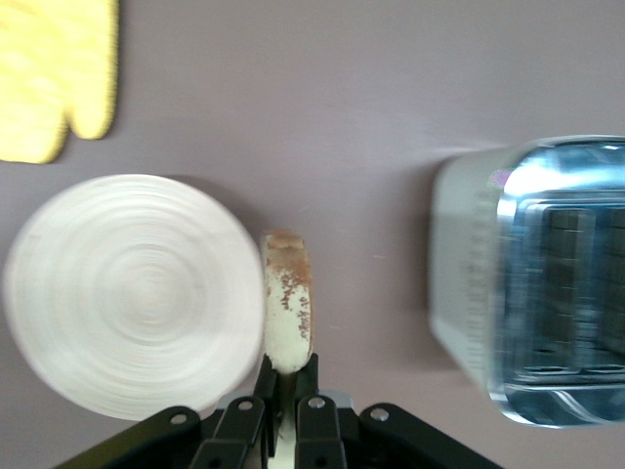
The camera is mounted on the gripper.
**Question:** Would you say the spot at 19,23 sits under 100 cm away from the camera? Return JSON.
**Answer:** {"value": true}

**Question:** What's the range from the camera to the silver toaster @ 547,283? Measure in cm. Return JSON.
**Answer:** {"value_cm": 31.7}

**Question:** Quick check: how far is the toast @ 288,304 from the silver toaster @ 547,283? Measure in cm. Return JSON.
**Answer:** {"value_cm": 27.2}

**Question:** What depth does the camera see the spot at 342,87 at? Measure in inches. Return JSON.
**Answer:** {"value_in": 17.9}

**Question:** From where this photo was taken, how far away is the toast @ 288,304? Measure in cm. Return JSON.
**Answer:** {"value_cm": 14.1}

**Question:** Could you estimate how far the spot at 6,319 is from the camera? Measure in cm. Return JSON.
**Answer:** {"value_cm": 48.4}

